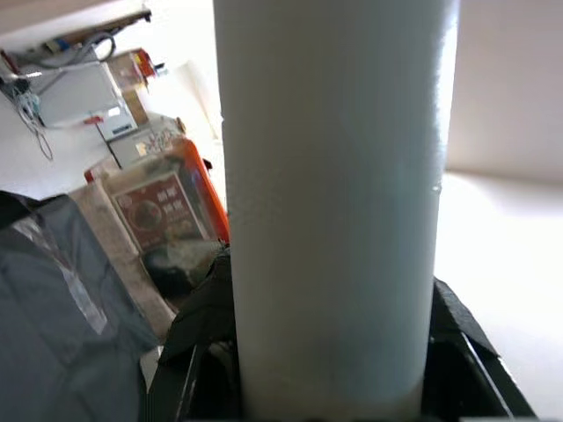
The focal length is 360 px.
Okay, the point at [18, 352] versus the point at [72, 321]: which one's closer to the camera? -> the point at [18, 352]
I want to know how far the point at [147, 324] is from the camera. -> 746mm
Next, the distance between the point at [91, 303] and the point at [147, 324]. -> 255mm
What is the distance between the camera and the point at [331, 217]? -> 51mm
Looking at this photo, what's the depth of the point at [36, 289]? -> 390mm
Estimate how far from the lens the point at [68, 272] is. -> 491mm
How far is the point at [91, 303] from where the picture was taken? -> 514mm
